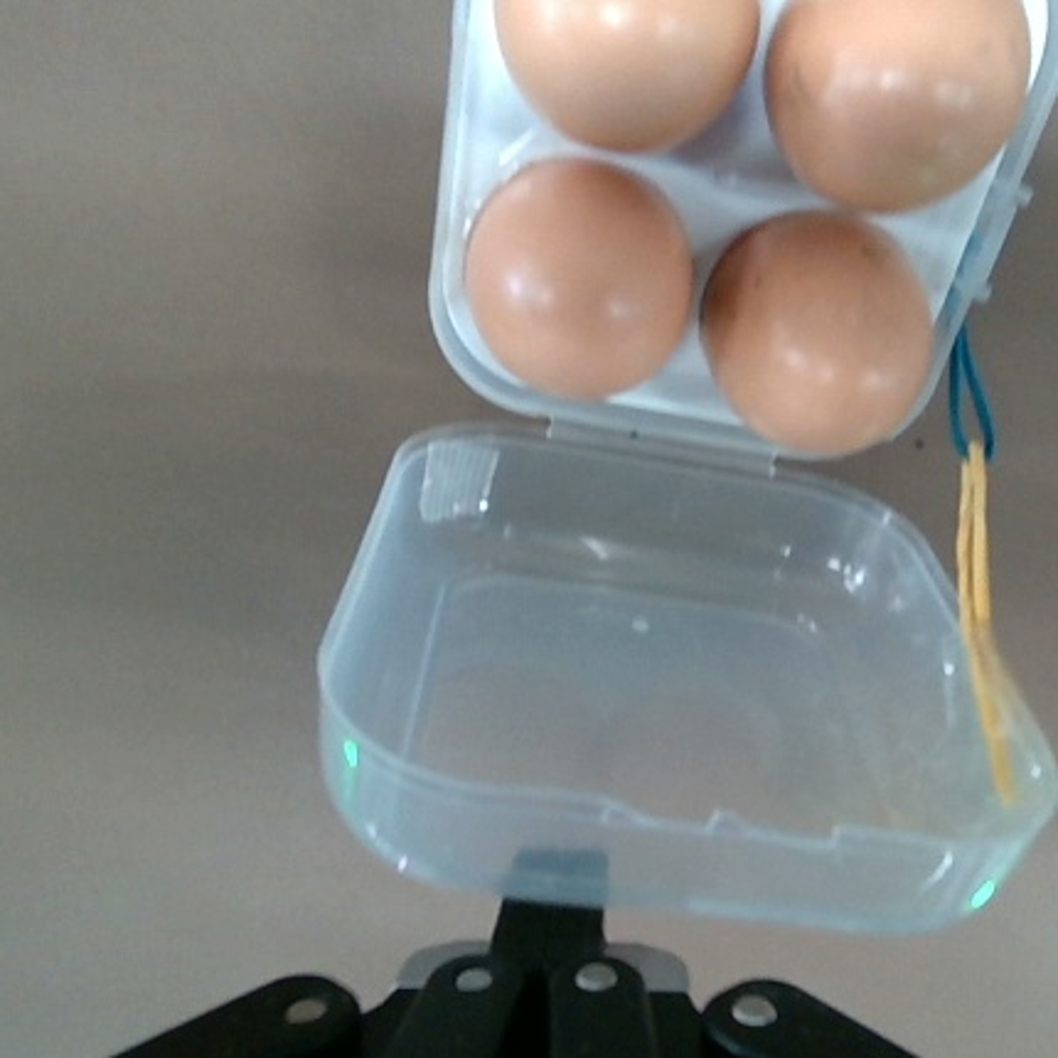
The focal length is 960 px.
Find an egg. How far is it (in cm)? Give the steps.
Pixel: (628, 40)
Edges: (500, 47), (754, 47)
Span in the image = 754 - 500 = 254 px
True span ~ 4.0 cm
Distance from the camera = focal length * true span / span in the image = 960 * 4.0 / 254 = 15.1 cm
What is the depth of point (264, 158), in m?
0.20
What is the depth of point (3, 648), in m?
0.27
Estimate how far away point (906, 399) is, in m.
0.18
